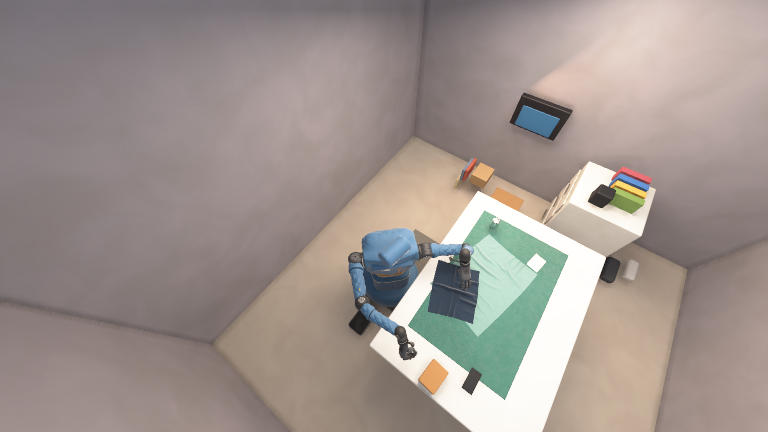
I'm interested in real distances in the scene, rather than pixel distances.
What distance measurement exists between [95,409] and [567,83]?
11.465 ft

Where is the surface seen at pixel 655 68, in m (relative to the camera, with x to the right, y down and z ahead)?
(1.900, -1.032, 1.926)

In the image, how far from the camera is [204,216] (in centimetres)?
180.8

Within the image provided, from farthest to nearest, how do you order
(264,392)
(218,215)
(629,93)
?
(264,392) > (629,93) > (218,215)

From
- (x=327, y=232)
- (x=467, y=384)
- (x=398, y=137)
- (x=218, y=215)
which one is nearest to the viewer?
(x=467, y=384)

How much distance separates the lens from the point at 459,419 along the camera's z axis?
1.64 m

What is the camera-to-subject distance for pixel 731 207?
222.7 centimetres

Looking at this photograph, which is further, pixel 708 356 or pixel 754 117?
pixel 708 356

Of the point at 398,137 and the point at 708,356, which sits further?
the point at 398,137

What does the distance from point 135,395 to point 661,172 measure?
12.801 feet

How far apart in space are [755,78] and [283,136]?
119.59 inches

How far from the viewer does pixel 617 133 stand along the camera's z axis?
7.714 ft

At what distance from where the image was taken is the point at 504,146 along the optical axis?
313.5 cm

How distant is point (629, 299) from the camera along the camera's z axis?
2695 millimetres

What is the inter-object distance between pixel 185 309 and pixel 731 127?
4.13m

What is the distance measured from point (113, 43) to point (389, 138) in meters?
2.58

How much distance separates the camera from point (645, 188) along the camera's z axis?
7.169 ft

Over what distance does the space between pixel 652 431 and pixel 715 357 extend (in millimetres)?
745

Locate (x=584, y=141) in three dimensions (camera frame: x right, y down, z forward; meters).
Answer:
(1.867, -0.694, 2.562)

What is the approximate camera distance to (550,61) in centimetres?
228.0

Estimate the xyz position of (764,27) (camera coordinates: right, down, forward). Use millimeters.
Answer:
(2130, -1055, 1541)

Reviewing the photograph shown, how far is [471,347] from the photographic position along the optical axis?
1.83m
